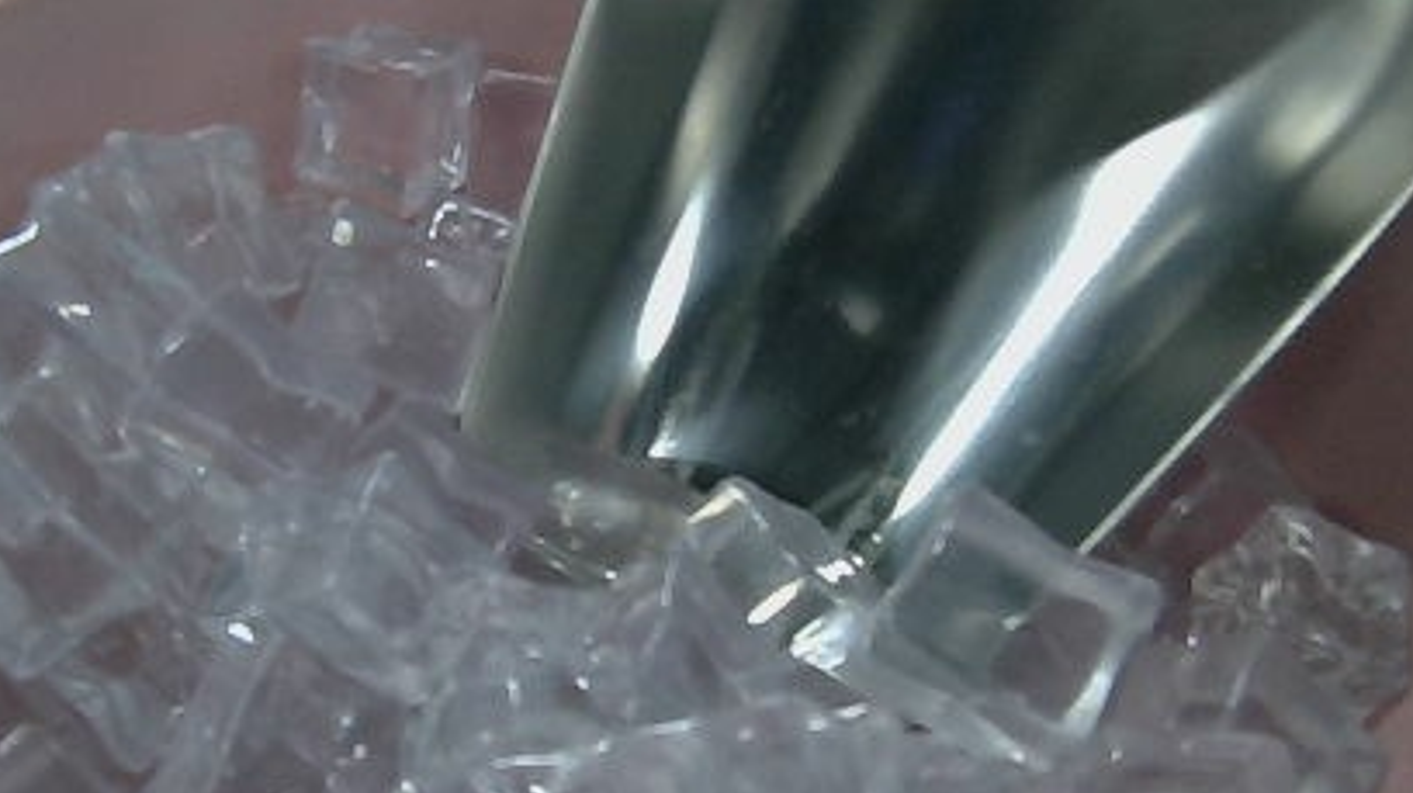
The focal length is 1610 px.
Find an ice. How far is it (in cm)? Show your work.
Position in the image: (386, 98)
Endpoints: (373, 201), (397, 29)
Size in the image = sqrt((397 - 373)^2 + (201 - 29)^2) = 174 px
Real size ≈ 2.6 cm
Distance from the camera = focal length * real size / size in the image = 1610 * 2.6 / 174 = 24.1 cm
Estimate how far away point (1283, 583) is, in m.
0.186
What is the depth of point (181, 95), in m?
0.235
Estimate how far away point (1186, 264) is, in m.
0.183
